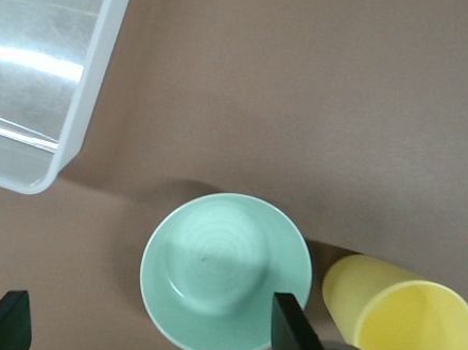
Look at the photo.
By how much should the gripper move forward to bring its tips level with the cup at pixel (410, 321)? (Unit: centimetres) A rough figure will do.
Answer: 14
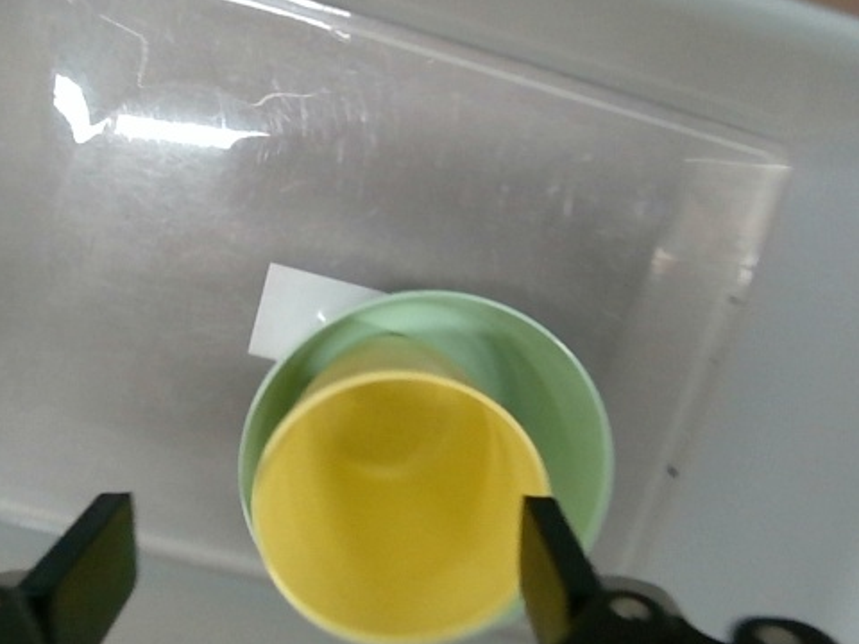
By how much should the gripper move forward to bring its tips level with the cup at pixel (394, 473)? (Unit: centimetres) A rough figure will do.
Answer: 10
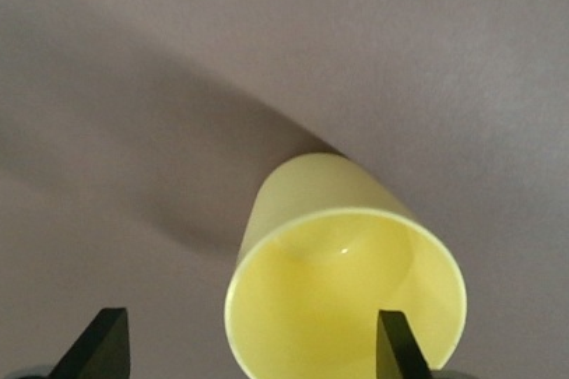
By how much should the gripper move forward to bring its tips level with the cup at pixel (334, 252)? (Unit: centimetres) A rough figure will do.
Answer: 9
